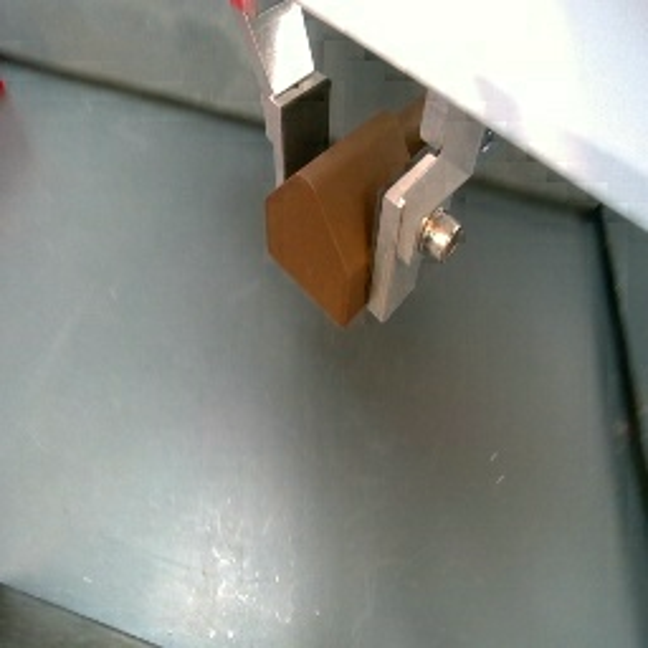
Input: From this vantage point, how far off is point (241, 127), in mm? No need to be exact. Just the number.
Output: 251
Input: How far back from the lens is point (145, 158), in mm? No need to be exact. Just the number.
Output: 234
Input: Measure point (163, 629) to point (510, 216), straight line. In mm, please. No need to be exact. Just the number.
Output: 224
Input: For point (137, 224) and point (434, 431), how much farther from the camera is the first, in mm? No need to be exact. Just the number.
Output: 46
Input: What depth would a depth sensor at the camera report for point (163, 629), in mm? No need to be exact. Just the number.
Output: 130
Input: So how far away from us is point (510, 216) in this picture, in mm? No need to be exact. Just the number.
Output: 225
Input: distance point (434, 431) and point (112, 353)
In mm, please. No need to be exact. Just the number.
Output: 142
